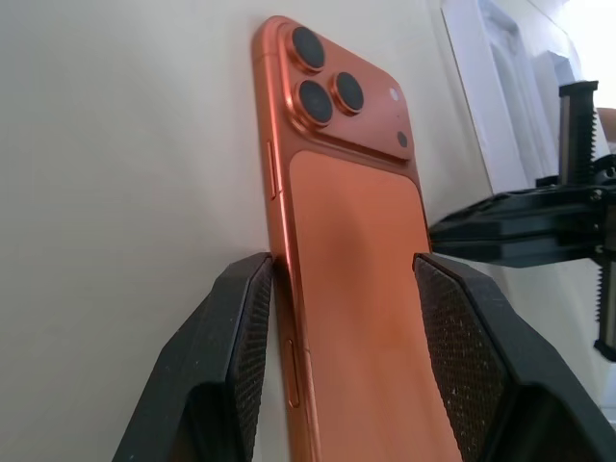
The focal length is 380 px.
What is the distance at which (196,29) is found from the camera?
105 millimetres

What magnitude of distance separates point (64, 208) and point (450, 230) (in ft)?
0.440

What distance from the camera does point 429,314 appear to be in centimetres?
9.1

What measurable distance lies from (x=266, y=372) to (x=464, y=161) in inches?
6.93

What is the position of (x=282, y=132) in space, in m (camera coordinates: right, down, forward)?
(-0.008, -0.030, 0.115)

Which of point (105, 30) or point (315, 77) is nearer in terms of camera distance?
point (105, 30)

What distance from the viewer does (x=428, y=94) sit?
203 mm

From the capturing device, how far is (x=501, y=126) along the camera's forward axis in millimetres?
244

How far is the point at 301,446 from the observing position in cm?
9.2

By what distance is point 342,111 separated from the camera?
13.3 cm

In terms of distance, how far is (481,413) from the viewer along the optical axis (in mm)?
64

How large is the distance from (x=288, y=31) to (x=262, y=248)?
0.234ft

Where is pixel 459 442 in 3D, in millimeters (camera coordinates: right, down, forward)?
(29, 41, 72)

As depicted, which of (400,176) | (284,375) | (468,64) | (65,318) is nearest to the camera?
(65,318)

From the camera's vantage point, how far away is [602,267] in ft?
0.520

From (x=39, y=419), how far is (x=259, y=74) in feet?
0.328

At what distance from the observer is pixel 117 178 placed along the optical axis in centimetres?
8.4

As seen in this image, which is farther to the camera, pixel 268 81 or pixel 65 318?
pixel 268 81

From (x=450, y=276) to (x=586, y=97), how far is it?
0.501ft

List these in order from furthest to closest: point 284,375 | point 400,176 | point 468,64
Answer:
point 468,64
point 400,176
point 284,375

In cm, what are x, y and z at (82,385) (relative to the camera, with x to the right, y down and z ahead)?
(-4.4, 3.0, 7.2)

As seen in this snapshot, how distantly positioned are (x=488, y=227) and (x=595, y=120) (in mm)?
80
